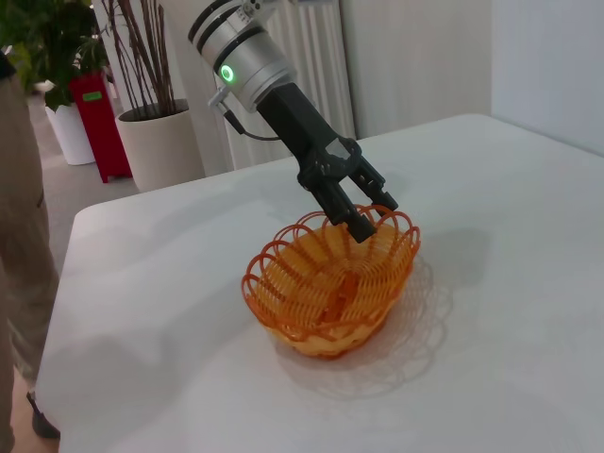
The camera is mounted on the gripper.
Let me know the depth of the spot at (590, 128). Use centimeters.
Approximately 66 centimeters.
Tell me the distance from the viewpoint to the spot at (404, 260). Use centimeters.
Roughly 43 centimeters.
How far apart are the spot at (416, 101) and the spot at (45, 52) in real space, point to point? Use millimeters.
roughly 1722 millimeters
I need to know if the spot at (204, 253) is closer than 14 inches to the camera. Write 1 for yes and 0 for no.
0
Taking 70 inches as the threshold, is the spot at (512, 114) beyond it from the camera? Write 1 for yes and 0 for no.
0
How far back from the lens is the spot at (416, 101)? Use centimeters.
118 centimeters or so.
